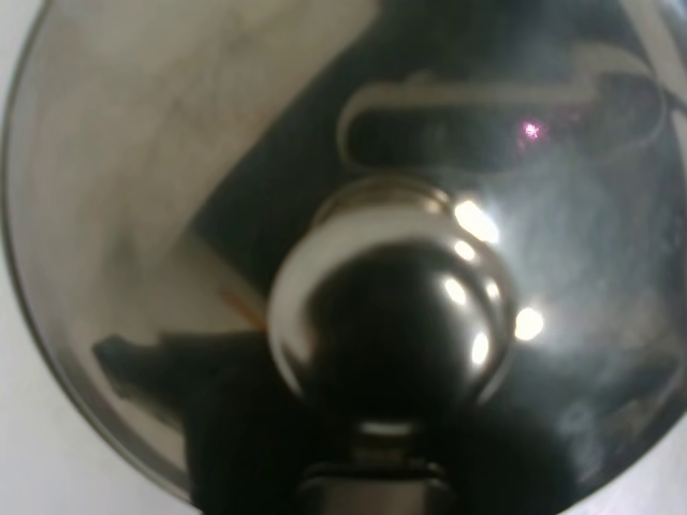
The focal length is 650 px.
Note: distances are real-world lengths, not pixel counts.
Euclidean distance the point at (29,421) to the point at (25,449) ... 0.009m.
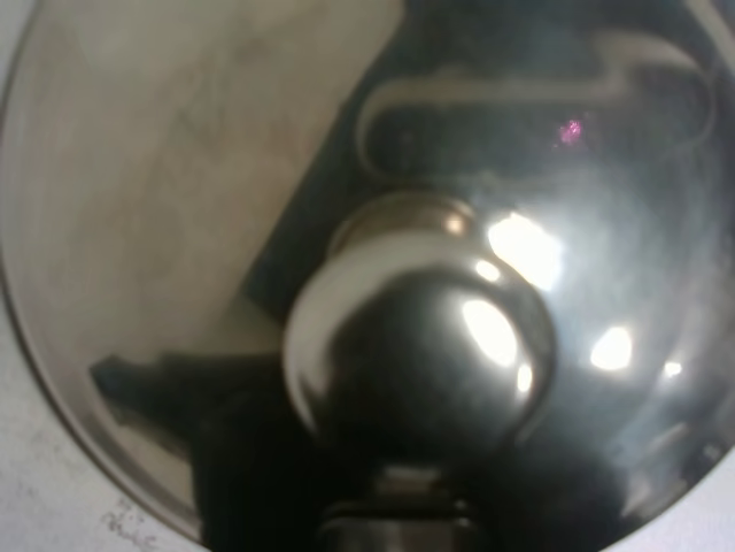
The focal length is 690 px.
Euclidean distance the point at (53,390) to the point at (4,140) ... 0.055m.
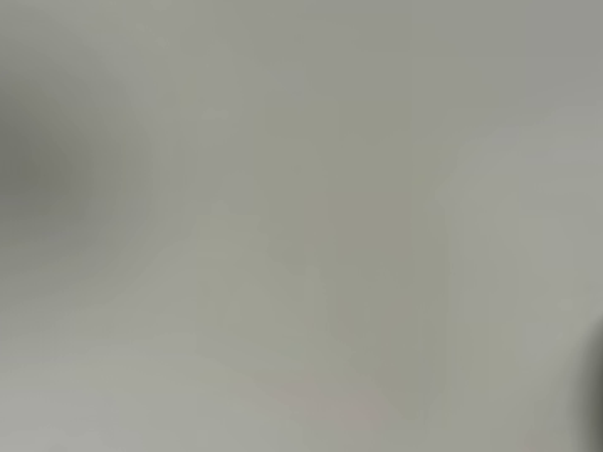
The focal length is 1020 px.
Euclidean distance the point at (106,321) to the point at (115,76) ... 0.062m.
